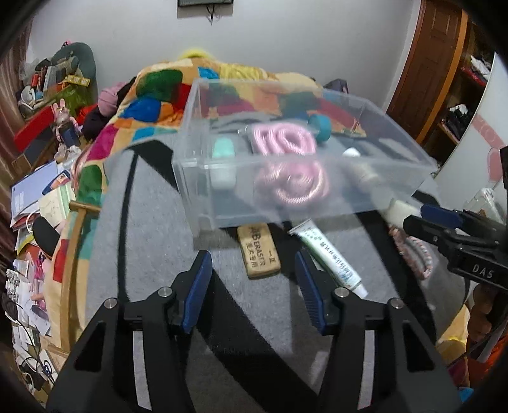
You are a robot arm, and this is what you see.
The depth of the white tube is 139mm.
The depth of the tan eraser is 137mm.
The real width of the tan eraser is roughly 25mm.
